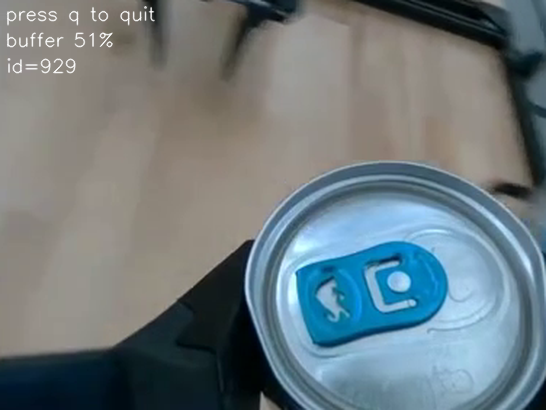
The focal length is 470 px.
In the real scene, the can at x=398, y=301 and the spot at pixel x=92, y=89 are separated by 446 millimeters, point to point.
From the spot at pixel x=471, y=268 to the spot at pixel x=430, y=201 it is 15 millimeters.
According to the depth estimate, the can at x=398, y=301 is 79 millimeters from the camera.
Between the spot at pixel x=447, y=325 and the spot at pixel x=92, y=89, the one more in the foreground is the spot at pixel x=447, y=325.
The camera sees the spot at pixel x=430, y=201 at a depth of 90 millimeters.
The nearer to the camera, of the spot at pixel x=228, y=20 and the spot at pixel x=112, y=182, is the spot at pixel x=112, y=182.
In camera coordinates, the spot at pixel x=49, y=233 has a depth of 385 millimeters.
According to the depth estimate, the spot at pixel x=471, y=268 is 82 millimeters from the camera.
